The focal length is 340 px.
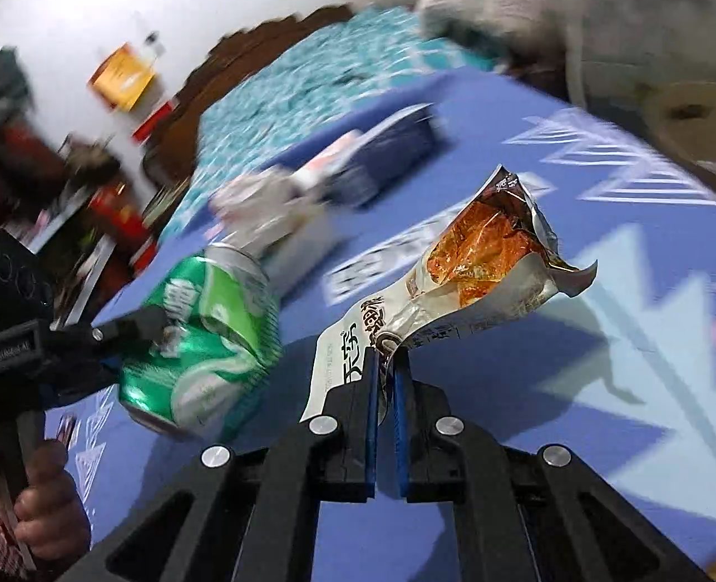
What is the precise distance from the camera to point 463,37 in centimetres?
59.6

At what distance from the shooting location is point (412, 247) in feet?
0.769

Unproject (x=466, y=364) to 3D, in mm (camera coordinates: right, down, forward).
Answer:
(52, 36, 157)

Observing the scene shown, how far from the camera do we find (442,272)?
0.363ft

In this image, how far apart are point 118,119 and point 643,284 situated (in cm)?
263.5

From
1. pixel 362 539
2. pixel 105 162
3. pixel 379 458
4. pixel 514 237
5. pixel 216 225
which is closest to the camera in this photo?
pixel 514 237

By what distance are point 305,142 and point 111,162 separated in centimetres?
200.5

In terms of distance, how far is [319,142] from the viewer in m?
0.516

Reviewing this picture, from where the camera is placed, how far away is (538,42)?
41.7cm

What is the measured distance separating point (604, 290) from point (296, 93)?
1.465 meters

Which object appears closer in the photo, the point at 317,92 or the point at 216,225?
the point at 216,225

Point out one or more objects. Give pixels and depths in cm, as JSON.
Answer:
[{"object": "teal-and-white checked bedspread", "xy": [297, 88], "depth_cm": 130.2}, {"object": "blue patterned mat", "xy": [636, 366], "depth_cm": 10.6}, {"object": "dark wooden headboard", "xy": [269, 41], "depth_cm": 177.6}]

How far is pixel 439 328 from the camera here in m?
0.109

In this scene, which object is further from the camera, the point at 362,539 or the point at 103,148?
the point at 103,148

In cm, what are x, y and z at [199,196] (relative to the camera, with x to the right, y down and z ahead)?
(-39.7, -22.8, 76.4)

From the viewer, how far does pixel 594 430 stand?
0.338 feet

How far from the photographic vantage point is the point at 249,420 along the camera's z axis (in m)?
0.200

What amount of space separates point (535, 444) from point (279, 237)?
0.222 meters
